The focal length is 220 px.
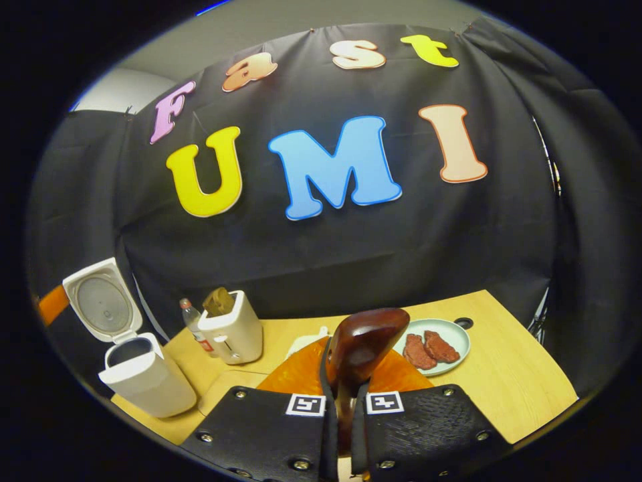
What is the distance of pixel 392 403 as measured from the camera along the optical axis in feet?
0.187

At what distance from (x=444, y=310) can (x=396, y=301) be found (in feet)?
0.530

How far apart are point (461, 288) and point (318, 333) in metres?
0.491

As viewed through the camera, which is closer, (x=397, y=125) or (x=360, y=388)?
(x=360, y=388)

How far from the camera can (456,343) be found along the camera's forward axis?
0.371 meters

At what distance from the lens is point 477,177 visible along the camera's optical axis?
495mm

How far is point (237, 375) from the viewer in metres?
0.440

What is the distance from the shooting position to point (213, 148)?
2.048ft

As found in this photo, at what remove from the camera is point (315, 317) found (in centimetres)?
70.4

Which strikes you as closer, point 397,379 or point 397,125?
point 397,379

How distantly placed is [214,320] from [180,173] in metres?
0.596

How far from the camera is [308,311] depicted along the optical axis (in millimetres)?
701

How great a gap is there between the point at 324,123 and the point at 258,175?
0.273 metres

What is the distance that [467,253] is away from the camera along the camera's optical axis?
0.551m

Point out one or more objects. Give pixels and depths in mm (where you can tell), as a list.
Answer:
- wooden table (502, 381)
- rice cooker (146, 380)
- dark wooden spoon (363, 343): 73 mm
- pale plate (457, 335): 392 mm

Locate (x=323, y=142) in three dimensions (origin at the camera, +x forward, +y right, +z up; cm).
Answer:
(57.3, 0.0, 33.2)

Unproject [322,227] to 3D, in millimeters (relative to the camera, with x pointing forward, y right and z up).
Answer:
(628, 5, 46)
